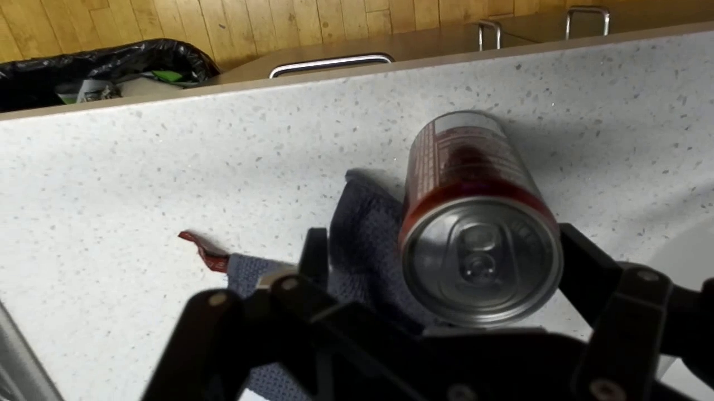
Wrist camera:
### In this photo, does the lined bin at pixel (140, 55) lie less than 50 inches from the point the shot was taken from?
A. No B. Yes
B

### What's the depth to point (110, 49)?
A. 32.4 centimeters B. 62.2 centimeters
B

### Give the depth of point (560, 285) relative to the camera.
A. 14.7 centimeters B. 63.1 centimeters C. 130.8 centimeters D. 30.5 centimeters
A

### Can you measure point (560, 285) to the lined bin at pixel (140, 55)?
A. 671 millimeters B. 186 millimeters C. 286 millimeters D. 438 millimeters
A

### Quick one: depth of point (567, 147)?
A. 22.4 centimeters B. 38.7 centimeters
A

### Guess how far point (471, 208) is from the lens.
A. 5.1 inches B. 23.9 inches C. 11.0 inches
A

